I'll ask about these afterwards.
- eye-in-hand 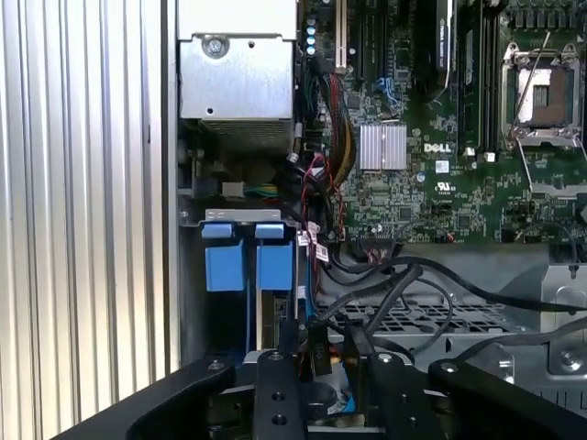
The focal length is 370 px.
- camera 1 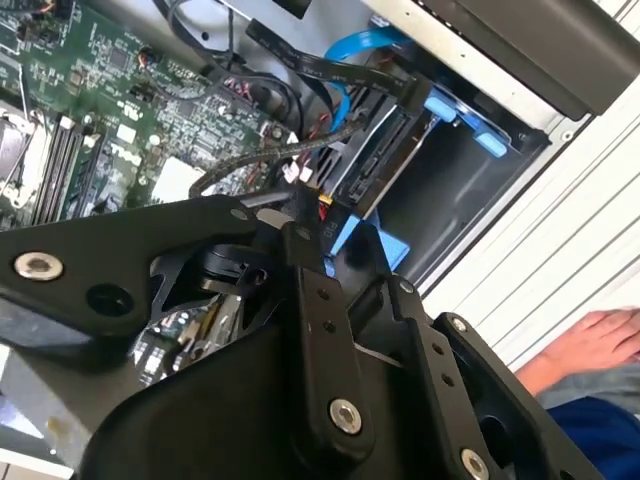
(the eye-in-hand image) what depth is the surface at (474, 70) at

327 mm.

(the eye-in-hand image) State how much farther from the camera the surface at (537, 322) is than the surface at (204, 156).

42 mm.

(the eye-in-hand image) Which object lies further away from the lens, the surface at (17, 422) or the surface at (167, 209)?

The surface at (17, 422).

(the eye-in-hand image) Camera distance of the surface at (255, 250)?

229 mm.

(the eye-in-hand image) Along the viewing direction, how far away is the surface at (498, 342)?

243 mm.

